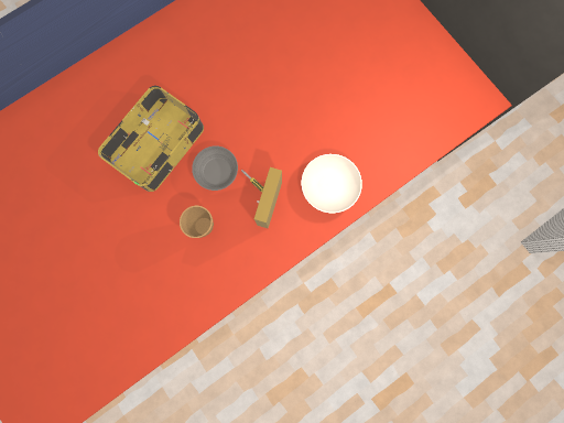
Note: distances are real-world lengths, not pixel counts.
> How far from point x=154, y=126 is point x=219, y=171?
around 26.4 centimetres
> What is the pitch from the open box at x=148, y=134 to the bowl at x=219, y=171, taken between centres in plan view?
around 21.8 centimetres
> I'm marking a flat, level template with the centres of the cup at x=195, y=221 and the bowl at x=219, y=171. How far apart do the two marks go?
around 17.9 centimetres
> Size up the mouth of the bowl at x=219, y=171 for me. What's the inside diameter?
around 13.6 centimetres
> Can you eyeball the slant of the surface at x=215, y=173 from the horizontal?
around 0 deg
